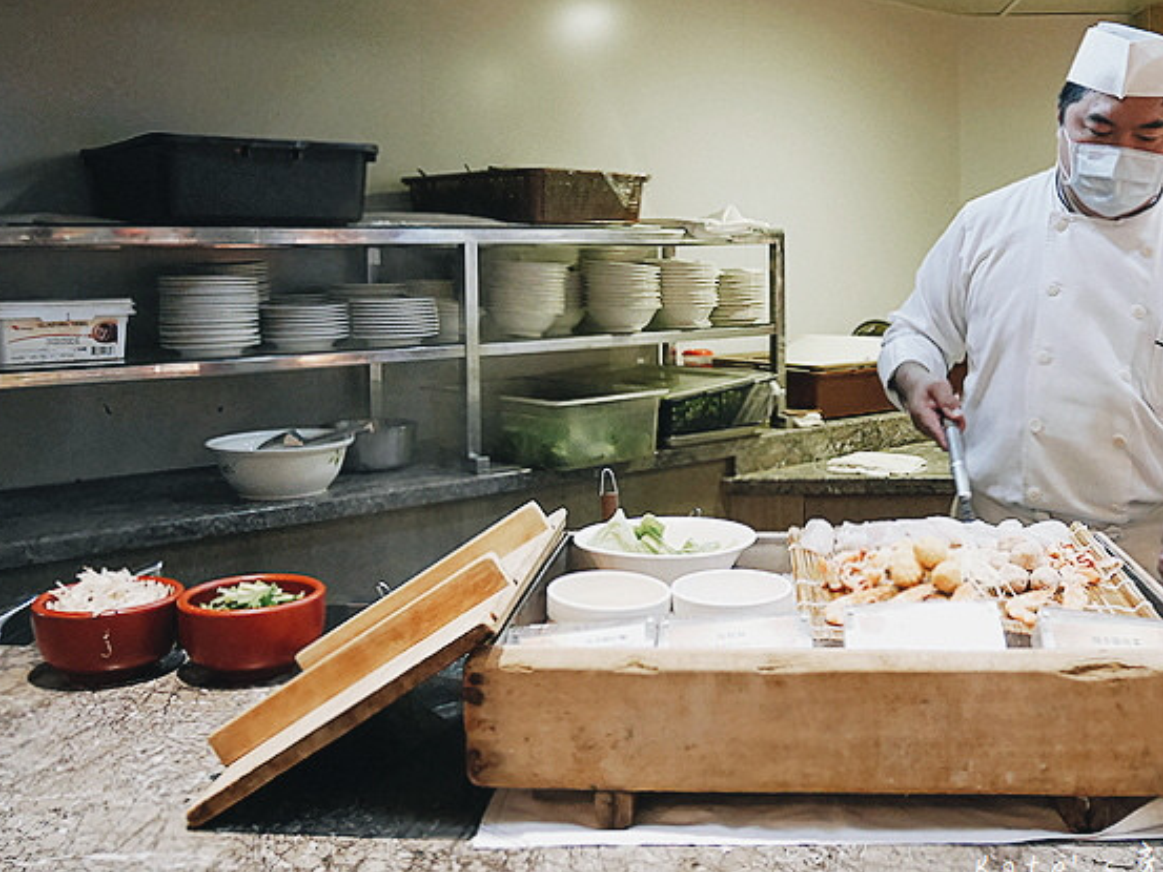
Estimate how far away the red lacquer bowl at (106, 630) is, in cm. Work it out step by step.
Edge pixels: (31, 621), (177, 621)
Real size ≈ 15.9 cm
Size in the image = 177 - 31 = 146 px
Focal length ≈ 1170 px
Distance = focal length · real size / size in the image = 1170 · 15.9 / 146 = 127.4 cm
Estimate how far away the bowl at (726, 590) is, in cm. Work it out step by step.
Edge pixels: (671, 595), (794, 590)
Real size ≈ 10.9 cm
Size in the image = √((794 - 671)² + (595 - 590)²) = 123 px
Distance = focal length · real size / size in the image = 1170 · 10.9 / 123 = 103.7 cm
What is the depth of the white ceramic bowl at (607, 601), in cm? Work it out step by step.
Edge pixels: (545, 600), (670, 595)
Real size ≈ 11.0 cm
Size in the image = √((670 - 545)² + (600 - 595)²) = 125 px
Distance = focal length · real size / size in the image = 1170 · 11.0 / 125 = 103.0 cm
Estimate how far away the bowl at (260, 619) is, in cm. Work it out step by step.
Edge pixels: (177, 624), (324, 624)
Real size ≈ 16.1 cm
Size in the image = 324 - 177 = 147 px
Distance = focal length · real size / size in the image = 1170 · 16.1 / 147 = 128.1 cm
